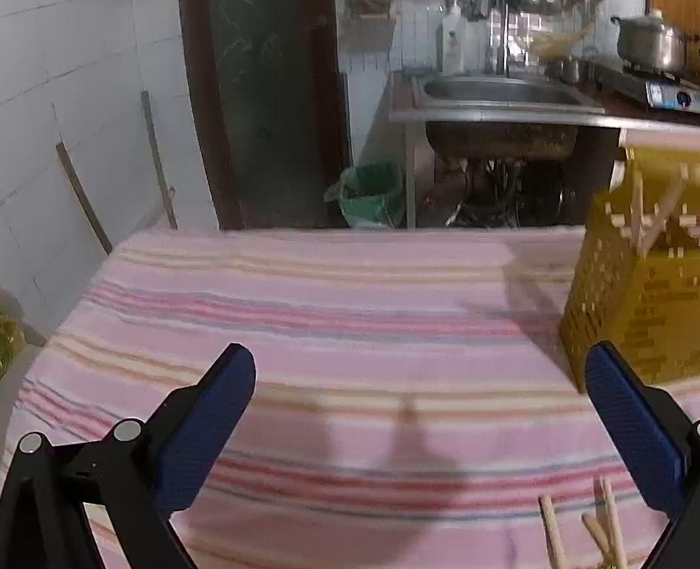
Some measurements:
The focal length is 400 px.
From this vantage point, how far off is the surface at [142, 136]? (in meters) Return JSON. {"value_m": 1.49}
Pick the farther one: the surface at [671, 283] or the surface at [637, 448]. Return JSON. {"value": "surface at [671, 283]"}
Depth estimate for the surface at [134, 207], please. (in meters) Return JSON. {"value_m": 1.48}
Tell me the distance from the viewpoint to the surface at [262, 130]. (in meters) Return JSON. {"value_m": 1.53}
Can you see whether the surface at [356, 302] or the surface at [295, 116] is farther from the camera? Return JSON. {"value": "surface at [295, 116]"}
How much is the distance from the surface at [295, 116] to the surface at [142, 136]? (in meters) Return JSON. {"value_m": 0.69}
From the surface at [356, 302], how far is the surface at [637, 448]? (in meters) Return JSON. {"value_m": 0.30}
